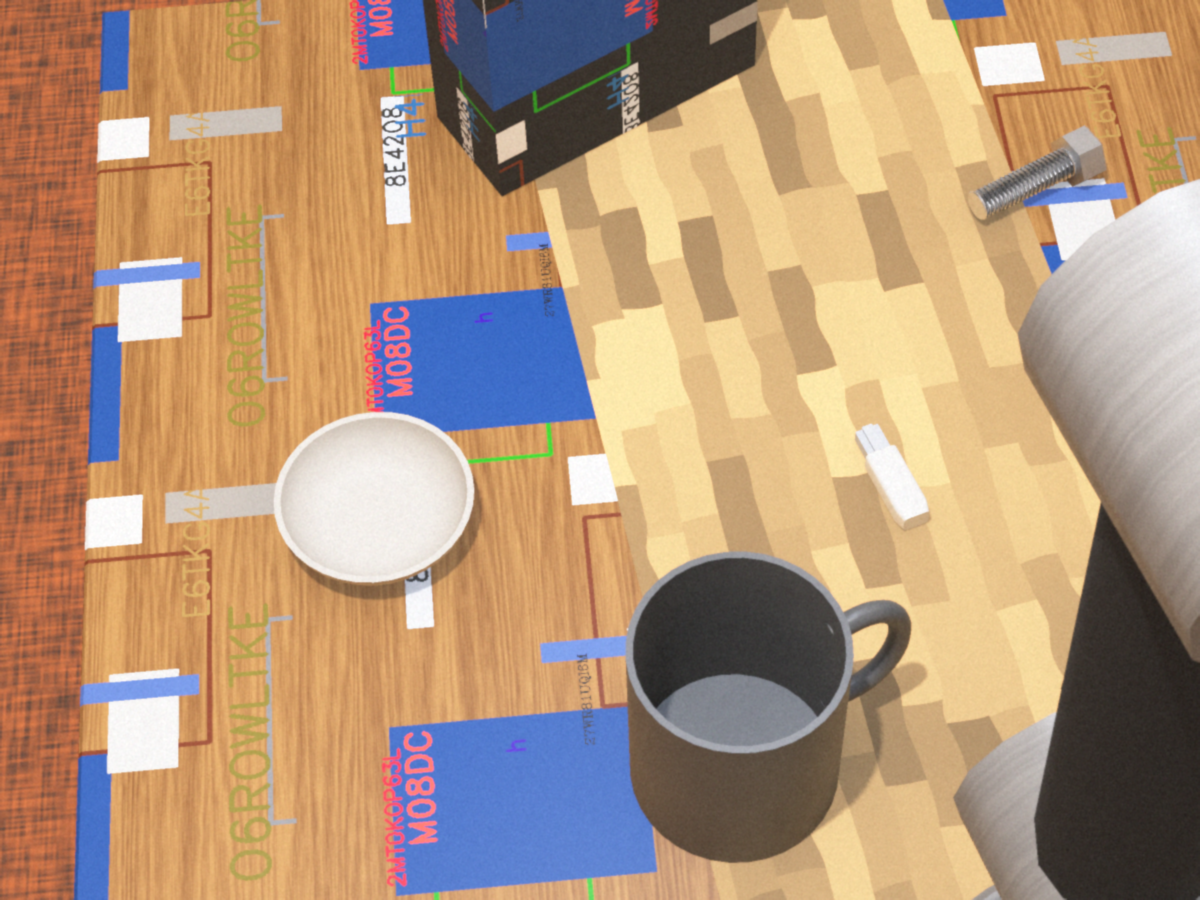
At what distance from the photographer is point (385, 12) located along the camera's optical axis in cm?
131.6

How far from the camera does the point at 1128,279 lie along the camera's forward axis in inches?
23.54

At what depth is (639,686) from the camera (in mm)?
971

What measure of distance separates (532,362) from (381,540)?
123mm

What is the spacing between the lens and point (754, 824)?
1011 millimetres

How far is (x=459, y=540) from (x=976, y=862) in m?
0.279

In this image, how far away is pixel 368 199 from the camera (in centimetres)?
124.6

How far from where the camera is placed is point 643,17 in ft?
3.943

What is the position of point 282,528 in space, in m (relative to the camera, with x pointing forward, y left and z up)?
(1.112, 0.145, -0.036)

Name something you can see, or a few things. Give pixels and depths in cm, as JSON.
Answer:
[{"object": "plug", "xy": [892, 478], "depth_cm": 113.2}, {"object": "bowl", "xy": [374, 498], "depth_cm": 114.4}]

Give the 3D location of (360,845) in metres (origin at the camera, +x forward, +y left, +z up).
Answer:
(1.053, 0.103, -0.170)

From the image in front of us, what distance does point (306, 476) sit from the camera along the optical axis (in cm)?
114.0

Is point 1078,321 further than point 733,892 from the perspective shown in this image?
No

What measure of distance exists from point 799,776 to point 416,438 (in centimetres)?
26.8

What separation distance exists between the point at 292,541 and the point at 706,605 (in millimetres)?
201

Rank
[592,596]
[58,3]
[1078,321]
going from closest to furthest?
[1078,321], [592,596], [58,3]

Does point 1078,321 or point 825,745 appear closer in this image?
point 1078,321

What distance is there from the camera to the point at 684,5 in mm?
1214
